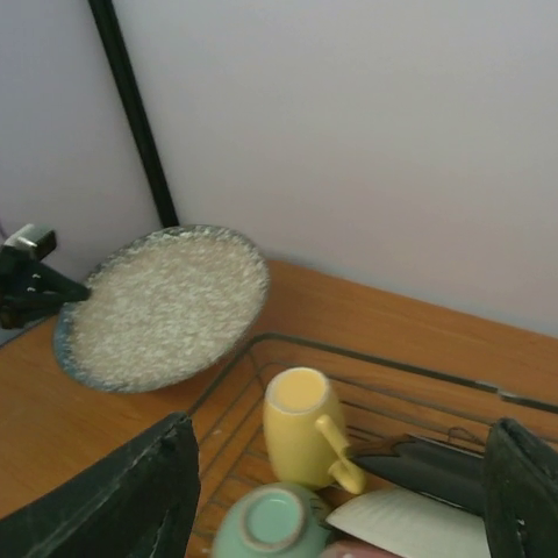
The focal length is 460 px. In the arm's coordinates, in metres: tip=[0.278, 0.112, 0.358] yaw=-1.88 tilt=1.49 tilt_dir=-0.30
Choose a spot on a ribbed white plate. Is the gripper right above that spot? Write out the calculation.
Ribbed white plate: at (398, 520)
Spot straight below the gripper: below the picture
Gap right in the picture ≈ 0.022 m
Gap up in the picture ≈ 0.080 m
Picture right, in the arm's axes = (cos(yaw), sin(yaw)) = (cos(-1.88), sin(-1.88)) = (-0.304, -0.953)
Picture up, in the arm's axes = (-sin(yaw), cos(yaw)) = (0.953, -0.304)
Move = gap right × picture right + gap up × picture up = 0.022 × (-0.304, -0.953) + 0.080 × (0.953, -0.304) = (0.070, -0.045) m
New position = tip + move = (0.278, 0.112) + (0.070, -0.045) = (0.348, 0.067) m
Distance to move = √(0.070² + (-0.045)²) = 0.083 m
Lined up (within 0.02 m)? 0.083 ≥ 0.02, so no
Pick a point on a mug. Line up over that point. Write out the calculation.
Mug: at (307, 444)
Spot straight below the gripper: below the picture
Gap right in the picture ≈ -0.046 m
Gap up in the picture ≈ 0.196 m
Picture right, in the arm's axes = (cos(yaw), sin(yaw)) = (cos(-1.88), sin(-1.88)) = (-0.304, -0.953)
Picture up, in the arm's axes = (-sin(yaw), cos(yaw)) = (0.953, -0.304)
Move = gap right × picture right + gap up × picture up = -0.046 × (-0.304, -0.953) + 0.196 × (0.953, -0.304) = (0.201, -0.016) m
New position = tip + move = (0.278, 0.112) + (0.201, -0.016) = (0.479, 0.096) m
Distance to move = √(0.201² + (-0.016)²) = 0.202 m
Already lined up (within 0.02 m)? 0.202 ≥ 0.02, so no
